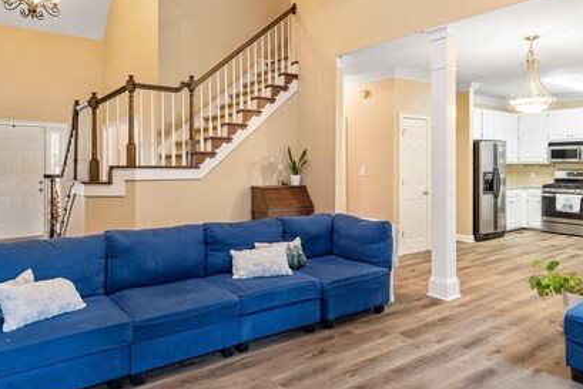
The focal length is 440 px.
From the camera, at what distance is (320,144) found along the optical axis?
5.89 metres

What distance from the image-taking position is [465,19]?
4.14 meters

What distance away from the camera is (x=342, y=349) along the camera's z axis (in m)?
3.36

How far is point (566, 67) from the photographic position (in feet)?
21.0

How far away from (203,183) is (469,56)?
3.77 metres

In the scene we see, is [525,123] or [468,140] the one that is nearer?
[468,140]

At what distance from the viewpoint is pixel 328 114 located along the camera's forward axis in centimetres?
576

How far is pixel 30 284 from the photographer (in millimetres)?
2708

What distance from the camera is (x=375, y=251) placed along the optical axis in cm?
413

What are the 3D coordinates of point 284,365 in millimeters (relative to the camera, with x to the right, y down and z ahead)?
(-49, 1198, 3112)

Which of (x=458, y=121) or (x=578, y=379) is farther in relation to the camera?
(x=458, y=121)

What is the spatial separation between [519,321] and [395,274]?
1.77 metres

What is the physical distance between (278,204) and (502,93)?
5.48m

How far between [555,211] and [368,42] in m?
5.95

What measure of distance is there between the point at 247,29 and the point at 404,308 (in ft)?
17.6

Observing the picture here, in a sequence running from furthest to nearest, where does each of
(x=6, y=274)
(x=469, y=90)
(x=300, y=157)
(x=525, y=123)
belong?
1. (x=525, y=123)
2. (x=469, y=90)
3. (x=300, y=157)
4. (x=6, y=274)

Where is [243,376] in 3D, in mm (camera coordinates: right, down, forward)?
(-322, 1210, 2947)

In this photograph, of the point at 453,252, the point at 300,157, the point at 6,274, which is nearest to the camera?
the point at 6,274

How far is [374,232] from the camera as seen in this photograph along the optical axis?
413cm

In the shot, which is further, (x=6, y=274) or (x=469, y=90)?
(x=469, y=90)

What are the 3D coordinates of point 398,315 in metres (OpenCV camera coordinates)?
(1.00, 1.12, 4.11)

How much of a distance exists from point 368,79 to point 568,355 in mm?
4979

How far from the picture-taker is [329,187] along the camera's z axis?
19.0 feet
